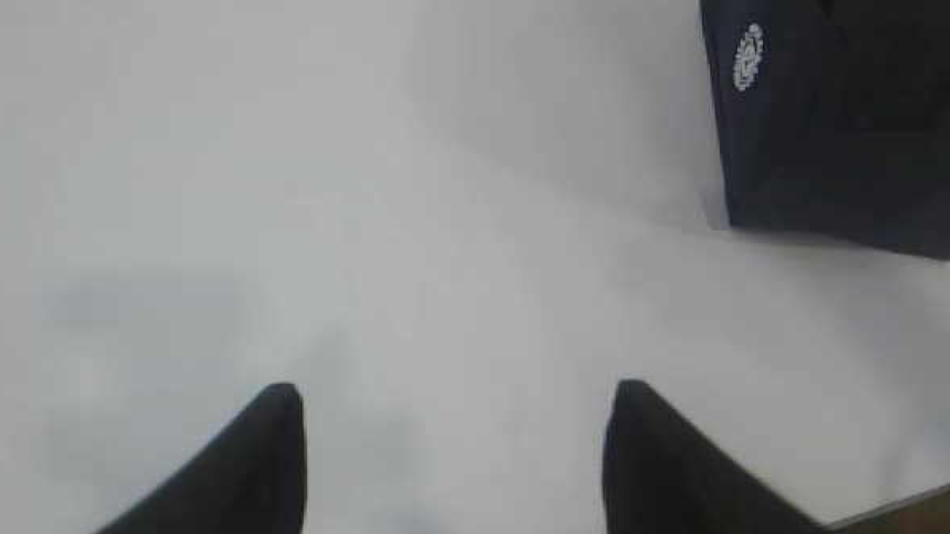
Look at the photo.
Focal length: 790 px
(1) Move the jaws to point at the lunch bag at (846, 80): how far each way? Reply in plain English.
Solution: Before approaching the lunch bag at (846, 80), the arm must first move 17.4 cm right and 0.9 cm up.
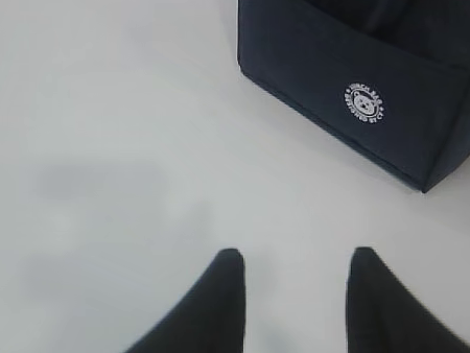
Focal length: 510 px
(2) Move the jaws to point at the bag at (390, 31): how far each way? Reply in plain English.
Solution: Before approaching the bag, the arm must first move 6.2 cm right and 2.5 cm up.
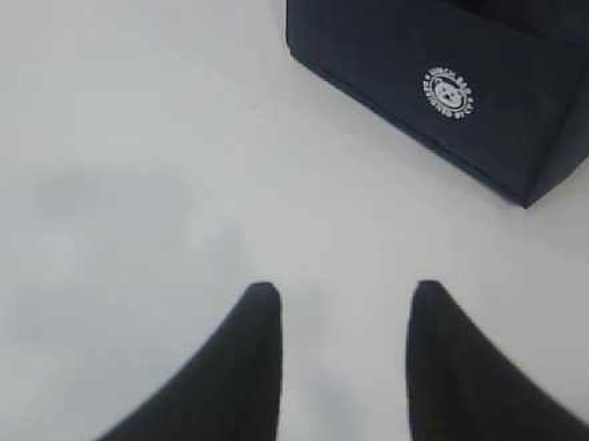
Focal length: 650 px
(3) Move the jaws to point at the lunch bag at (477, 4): how far each way? Reply in plain English.
Solution: Before approaching the lunch bag, the arm must first move 7.0 cm right and 2.5 cm up.
